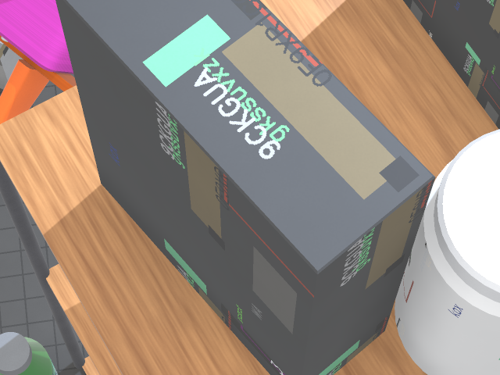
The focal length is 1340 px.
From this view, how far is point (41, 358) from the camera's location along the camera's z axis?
3.355 ft

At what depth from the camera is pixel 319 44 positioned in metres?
0.739

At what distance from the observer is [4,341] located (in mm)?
996

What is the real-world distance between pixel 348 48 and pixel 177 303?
6.79 inches

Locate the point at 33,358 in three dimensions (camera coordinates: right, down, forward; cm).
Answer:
(-16.3, 12.8, 101.1)

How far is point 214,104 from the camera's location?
1.663 ft

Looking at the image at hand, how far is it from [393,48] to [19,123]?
0.207m

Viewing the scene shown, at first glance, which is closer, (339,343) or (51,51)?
(339,343)

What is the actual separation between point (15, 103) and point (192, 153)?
0.993 feet

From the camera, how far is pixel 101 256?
27.18 inches

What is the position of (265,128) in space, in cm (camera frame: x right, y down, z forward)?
(0.6, -2.2, 50.3)

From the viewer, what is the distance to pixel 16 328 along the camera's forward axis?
1.148 meters

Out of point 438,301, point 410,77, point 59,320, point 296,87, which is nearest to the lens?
point 296,87

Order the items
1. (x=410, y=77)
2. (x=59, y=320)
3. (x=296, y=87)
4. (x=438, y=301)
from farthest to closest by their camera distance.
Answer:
(x=59, y=320) → (x=410, y=77) → (x=438, y=301) → (x=296, y=87)

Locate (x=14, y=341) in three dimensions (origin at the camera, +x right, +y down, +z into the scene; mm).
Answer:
(-174, 114, 996)

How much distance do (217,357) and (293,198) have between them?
198 mm

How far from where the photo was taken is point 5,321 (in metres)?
1.151

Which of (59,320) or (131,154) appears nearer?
(131,154)

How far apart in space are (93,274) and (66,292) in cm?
23.8

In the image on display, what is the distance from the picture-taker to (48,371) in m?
1.030

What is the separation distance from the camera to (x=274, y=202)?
19.34 inches

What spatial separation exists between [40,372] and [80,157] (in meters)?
0.352

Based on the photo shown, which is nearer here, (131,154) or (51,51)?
(131,154)
